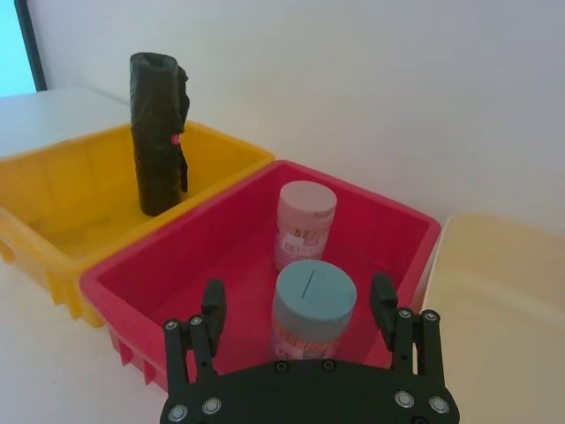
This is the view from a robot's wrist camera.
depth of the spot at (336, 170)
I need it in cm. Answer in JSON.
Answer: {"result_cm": 46.2}
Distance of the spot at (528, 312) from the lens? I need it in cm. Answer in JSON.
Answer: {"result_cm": 33.3}
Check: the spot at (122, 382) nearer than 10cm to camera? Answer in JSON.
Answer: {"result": false}
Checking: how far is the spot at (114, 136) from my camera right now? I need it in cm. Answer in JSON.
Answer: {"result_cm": 38.3}
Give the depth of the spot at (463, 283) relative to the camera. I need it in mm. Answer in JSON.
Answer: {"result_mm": 350}
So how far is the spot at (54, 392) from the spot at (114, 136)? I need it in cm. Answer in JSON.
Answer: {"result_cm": 26.0}
